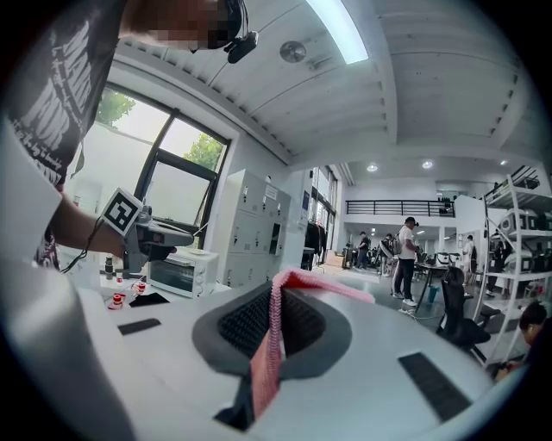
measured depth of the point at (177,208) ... 1.49 m
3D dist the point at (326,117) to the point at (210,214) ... 2.12 m
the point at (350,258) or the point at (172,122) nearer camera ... the point at (172,122)
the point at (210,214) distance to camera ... 1.68 m
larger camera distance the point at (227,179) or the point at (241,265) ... the point at (227,179)
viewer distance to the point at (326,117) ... 1.48 m
